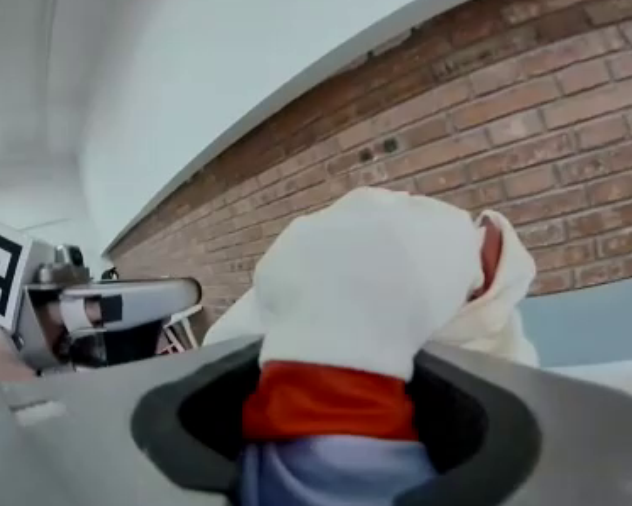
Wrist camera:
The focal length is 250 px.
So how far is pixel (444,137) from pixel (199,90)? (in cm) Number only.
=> 80.1
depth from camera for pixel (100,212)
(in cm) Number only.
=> 228.7
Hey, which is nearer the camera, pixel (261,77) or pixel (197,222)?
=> pixel (261,77)
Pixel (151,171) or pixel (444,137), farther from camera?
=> pixel (151,171)
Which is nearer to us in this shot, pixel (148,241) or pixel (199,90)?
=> pixel (199,90)
